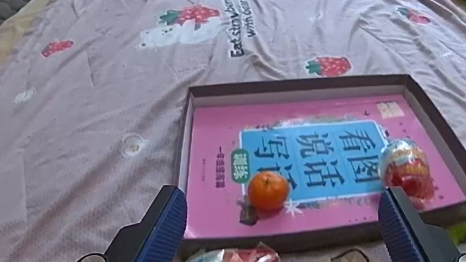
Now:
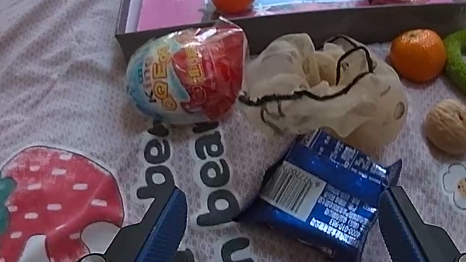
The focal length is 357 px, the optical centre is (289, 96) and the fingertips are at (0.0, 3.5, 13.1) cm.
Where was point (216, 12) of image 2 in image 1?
[252, 207]
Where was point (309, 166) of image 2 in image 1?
out of view
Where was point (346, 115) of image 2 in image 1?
out of view
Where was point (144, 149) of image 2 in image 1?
out of view
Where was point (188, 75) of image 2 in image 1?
out of view
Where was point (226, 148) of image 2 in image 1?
out of view
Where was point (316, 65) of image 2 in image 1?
out of view
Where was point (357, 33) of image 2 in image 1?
[372, 234]
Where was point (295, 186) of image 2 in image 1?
out of view
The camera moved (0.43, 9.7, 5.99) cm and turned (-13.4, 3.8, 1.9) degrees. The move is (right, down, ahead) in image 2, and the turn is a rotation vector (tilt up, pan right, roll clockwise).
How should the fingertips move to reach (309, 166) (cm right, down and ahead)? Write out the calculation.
In image 1: out of view, so can't triangulate
Estimated depth ≈ 17.4 cm
Right of the camera = (x − centre x) × depth / focal length = (309 − 289) × 17.4 / 357 = 1.0 cm
Down from the camera = (y − centre y) × depth / focal length = (166 − 96) × 17.4 / 357 = 3.4 cm
From the fingertips = (right, down, depth) − fingertips = (1.0, 3.4, 17.4) − (0.0, 3.5, 13.1) = (1.0, -0.1, 4.3) cm
Between the fingers? no
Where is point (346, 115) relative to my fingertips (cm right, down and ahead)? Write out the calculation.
In image 1: out of view, so can't triangulate
Estimated depth ≈ 15.4 cm
Right of the camera = (x − centre x) × depth / focal length = (346 − 289) × 15.4 / 357 = 2.5 cm
Down from the camera = (y − centre y) × depth / focal length = (115 − 96) × 15.4 / 357 = 0.8 cm
From the fingertips = (right, down, depth) − fingertips = (2.5, 0.8, 15.4) − (0.0, 3.5, 13.1) = (2.5, -2.7, 2.3) cm
Between the fingers? no
